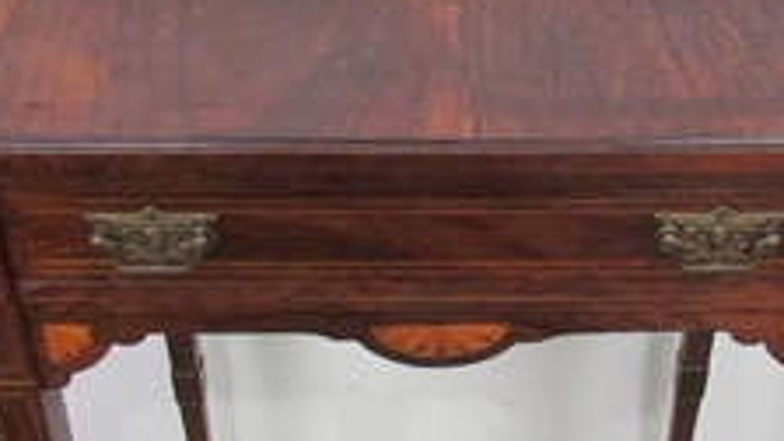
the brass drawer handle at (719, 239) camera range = 33.7 in
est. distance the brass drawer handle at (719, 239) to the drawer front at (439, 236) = 5.9 in
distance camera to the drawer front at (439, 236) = 34.0 in
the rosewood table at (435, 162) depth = 32.4 in
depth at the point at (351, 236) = 33.9 in
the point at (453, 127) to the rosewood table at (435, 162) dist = 0.8 in
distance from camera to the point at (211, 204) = 33.3 in
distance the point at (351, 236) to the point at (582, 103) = 5.6 in
